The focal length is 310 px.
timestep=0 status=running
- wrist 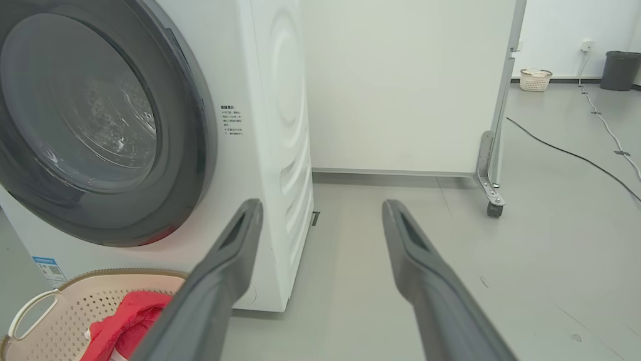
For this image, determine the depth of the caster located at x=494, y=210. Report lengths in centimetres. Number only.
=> 88.9
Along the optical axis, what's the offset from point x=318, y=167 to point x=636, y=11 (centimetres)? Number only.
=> 112.3
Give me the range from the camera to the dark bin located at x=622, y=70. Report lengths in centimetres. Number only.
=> 209.4
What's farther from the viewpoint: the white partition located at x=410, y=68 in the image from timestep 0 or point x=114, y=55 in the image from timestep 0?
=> white partition located at x=410, y=68 in the image from timestep 0
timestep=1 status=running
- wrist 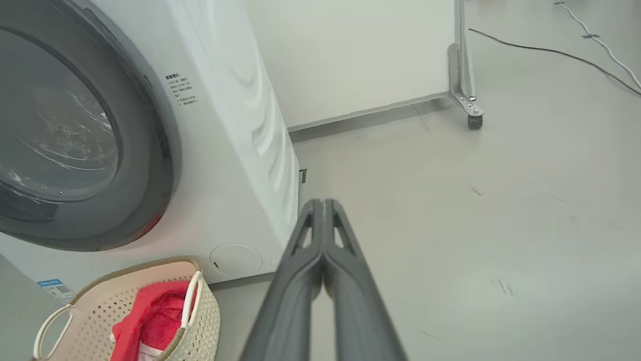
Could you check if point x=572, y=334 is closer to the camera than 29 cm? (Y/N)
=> N
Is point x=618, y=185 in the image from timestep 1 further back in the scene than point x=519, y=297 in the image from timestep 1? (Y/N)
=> Y
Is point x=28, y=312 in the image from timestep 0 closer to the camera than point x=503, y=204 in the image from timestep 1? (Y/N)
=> Y
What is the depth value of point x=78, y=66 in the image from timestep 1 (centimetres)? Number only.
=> 38.0
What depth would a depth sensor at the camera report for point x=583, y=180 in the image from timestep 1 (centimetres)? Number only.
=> 64.3
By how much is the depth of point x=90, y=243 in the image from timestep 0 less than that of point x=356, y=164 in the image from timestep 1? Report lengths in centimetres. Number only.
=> 37.2
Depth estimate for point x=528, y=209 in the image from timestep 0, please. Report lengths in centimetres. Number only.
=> 92.5
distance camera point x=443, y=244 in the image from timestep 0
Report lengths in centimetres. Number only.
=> 80.0
